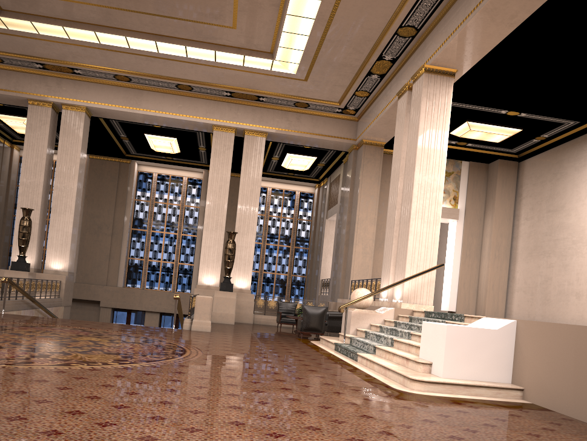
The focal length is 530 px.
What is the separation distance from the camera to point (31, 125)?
17.2 m

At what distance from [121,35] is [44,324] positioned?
8.16 meters

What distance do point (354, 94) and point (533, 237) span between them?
7.25m

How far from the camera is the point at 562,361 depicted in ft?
18.7

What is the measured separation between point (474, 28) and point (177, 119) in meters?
10.2

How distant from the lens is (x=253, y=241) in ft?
58.1

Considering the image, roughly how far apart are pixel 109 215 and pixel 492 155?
52.1 ft

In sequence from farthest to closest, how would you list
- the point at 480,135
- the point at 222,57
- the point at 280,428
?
1. the point at 480,135
2. the point at 222,57
3. the point at 280,428

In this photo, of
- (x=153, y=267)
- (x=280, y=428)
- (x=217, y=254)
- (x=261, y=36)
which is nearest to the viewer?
(x=280, y=428)

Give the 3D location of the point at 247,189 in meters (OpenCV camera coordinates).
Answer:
(-1.51, -0.99, 17.91)

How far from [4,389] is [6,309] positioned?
9064 mm

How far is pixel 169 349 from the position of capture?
7992mm

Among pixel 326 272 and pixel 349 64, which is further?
pixel 326 272

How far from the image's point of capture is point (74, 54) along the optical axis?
1601cm

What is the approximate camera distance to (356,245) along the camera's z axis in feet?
57.2

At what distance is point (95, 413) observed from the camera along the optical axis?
365 cm

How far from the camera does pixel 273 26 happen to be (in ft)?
44.4

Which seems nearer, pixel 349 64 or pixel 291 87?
pixel 349 64

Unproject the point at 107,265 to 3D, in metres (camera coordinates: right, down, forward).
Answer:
(-8.19, 1.98, 23.39)

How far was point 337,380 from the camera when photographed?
21.1 feet

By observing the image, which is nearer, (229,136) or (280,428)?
(280,428)

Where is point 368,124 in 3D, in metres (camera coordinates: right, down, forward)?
(2.33, -2.94, 17.00)

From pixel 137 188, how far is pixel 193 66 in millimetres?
10065
